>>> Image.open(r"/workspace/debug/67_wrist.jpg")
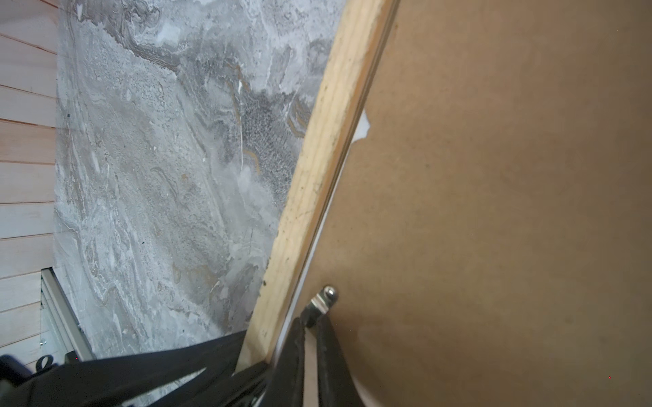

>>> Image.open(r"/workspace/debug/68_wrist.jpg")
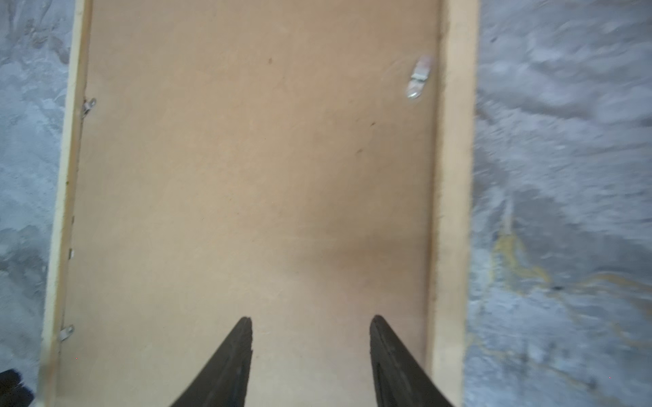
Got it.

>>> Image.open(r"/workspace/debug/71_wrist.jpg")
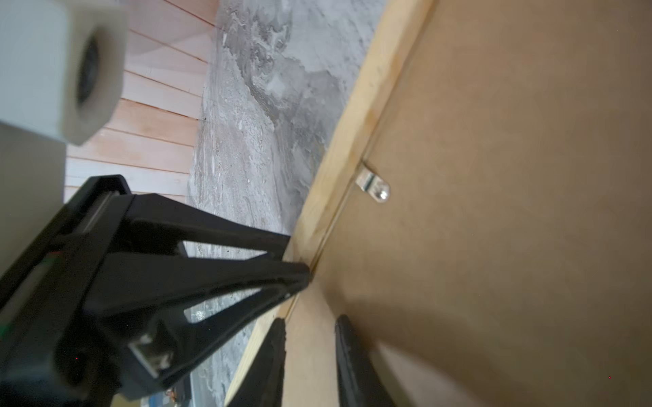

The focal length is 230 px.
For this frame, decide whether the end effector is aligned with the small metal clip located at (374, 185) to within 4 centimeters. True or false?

false

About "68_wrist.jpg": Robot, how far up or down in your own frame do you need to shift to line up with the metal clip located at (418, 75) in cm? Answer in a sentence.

In the tool frame, the up-or-down offset from the tool line to the metal clip located at (418, 75) is 8.8 centimeters up.

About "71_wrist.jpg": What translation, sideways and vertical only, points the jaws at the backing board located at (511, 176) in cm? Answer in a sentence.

For a straight-on approach to the backing board located at (511, 176), shift the end effector 5.1 centimeters right and 6.7 centimeters up.

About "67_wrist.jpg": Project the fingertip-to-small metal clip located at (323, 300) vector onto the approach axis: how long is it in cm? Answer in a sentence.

The small metal clip located at (323, 300) lies ahead of the gripper tips, along the gripper axis, by 1.1 centimeters.

